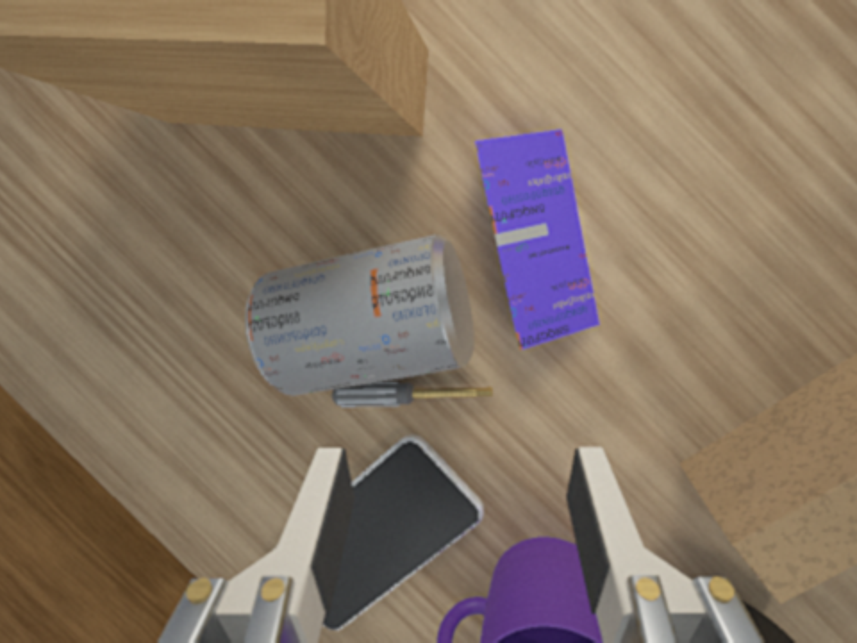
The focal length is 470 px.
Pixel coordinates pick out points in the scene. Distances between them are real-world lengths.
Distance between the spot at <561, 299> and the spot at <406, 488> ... 16.3 centimetres
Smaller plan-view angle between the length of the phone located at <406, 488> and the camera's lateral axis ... 44 degrees
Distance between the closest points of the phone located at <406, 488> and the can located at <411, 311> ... 5.4 centimetres
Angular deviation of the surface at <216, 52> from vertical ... 0 degrees
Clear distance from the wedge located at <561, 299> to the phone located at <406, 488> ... 9.4 centimetres
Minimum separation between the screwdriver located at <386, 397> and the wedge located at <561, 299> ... 3.4 centimetres
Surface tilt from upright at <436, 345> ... 61 degrees
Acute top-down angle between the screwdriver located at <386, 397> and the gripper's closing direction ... 4 degrees
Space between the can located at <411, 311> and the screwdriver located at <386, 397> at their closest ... 1.3 centimetres
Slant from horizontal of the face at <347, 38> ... 90 degrees
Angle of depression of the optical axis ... 74 degrees
